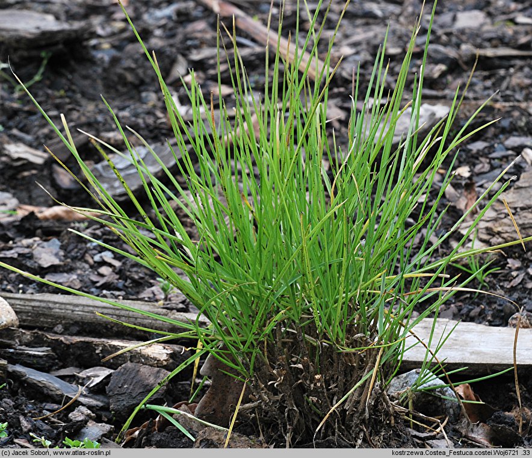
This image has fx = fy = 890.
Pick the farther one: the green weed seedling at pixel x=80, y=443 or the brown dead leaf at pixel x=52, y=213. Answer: brown dead leaf
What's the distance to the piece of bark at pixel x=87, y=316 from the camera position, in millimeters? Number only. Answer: 545
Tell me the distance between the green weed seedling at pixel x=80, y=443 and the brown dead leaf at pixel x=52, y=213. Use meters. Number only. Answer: 0.286
